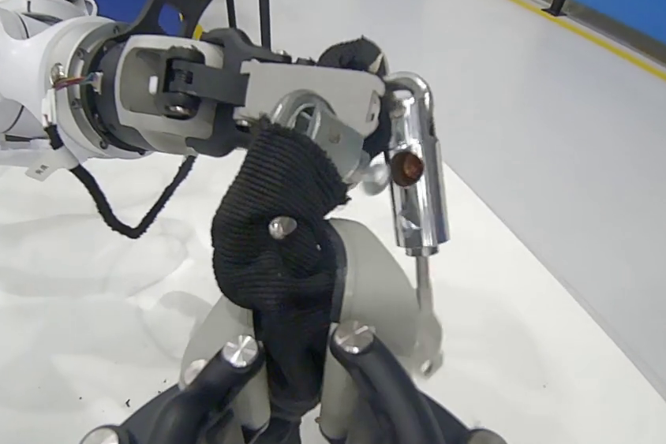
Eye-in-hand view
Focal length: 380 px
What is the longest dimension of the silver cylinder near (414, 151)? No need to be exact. 6 centimetres.
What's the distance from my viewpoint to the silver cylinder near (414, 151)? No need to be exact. It's about 12 centimetres away.
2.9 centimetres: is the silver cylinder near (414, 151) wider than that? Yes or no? no
